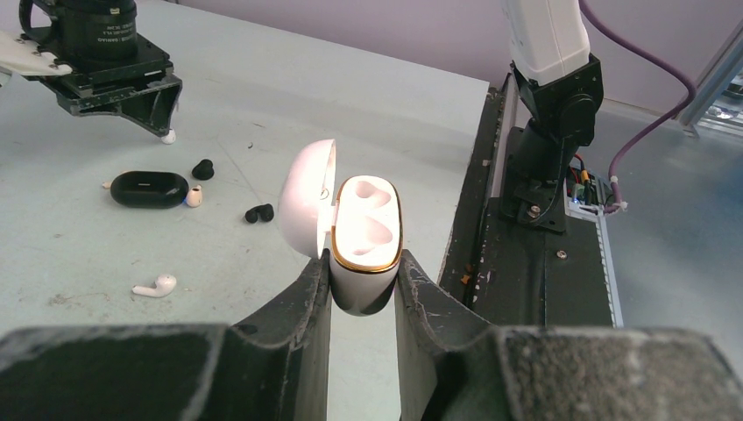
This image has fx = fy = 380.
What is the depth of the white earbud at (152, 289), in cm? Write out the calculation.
Physical span ≈ 2.8 cm
Opposite edges: (140, 295), (175, 280)
Apparent span = √((175 - 140)² + (295 - 280)²) = 38 px
Depth = focal length · physical span / apparent span = 380 · 2.8 / 38 = 28.0 cm
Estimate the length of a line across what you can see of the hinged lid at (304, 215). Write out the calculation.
Physical span ≈ 3.7 cm
Opposite edges: (302, 254), (309, 144)
Apparent span = √((309 - 302)² + (254 - 144)²) = 110 px
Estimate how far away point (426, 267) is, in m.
0.347
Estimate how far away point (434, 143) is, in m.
0.502
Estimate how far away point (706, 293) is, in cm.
36.2
